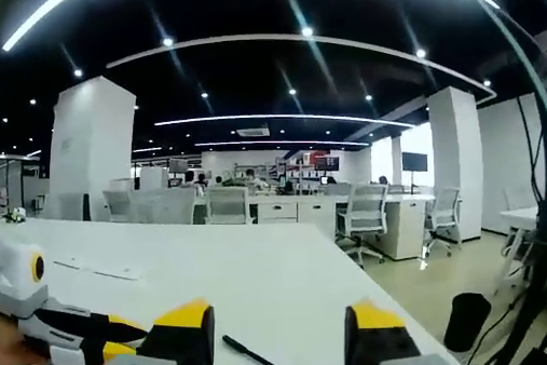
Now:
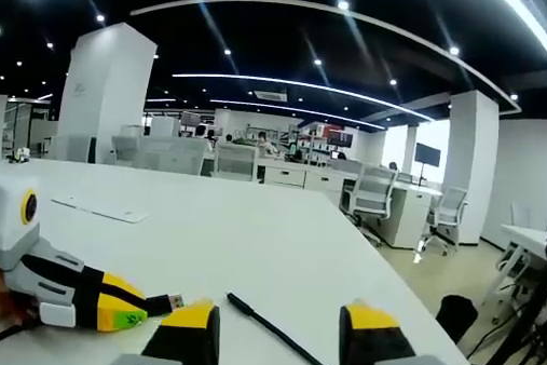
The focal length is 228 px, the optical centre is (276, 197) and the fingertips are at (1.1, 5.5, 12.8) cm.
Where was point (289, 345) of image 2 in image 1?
out of view
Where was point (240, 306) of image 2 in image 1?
[234, 345]
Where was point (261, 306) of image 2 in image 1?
[255, 346]
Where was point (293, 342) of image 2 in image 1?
out of view
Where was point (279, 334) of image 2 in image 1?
out of view
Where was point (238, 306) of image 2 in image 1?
[233, 345]
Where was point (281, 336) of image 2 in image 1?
out of view
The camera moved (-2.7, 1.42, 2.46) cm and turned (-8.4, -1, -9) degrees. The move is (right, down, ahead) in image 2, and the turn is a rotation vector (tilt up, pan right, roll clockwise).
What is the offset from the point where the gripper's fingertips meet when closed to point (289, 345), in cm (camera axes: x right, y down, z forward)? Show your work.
Match in image 1: out of view, so can't triangulate
Depth by eye ≈ 16.1 cm
Right of the camera ≈ 1.1 cm
Down from the camera ≈ 12.3 cm
From the fingertips = (right, down, depth) − fingertips = (1.1, 12.3, 16.1) − (1.1, 5.5, 12.8) = (0.0, 6.8, 3.3) cm
Would the fingertips close on that exact spot? no
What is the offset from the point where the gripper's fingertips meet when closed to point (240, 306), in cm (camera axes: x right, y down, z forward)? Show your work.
Match in image 1: (234, 345)
Lens distortion: too large to triangulate
Depth by eye ≈ 19.9 cm
Right of the camera ≈ -3.5 cm
Down from the camera ≈ 10.4 cm
From the fingertips = (right, down, depth) − fingertips = (-3.5, 10.4, 19.9) − (1.1, 5.5, 12.8) = (-4.6, 4.9, 7.1) cm
Would the fingertips close on that exact spot? no
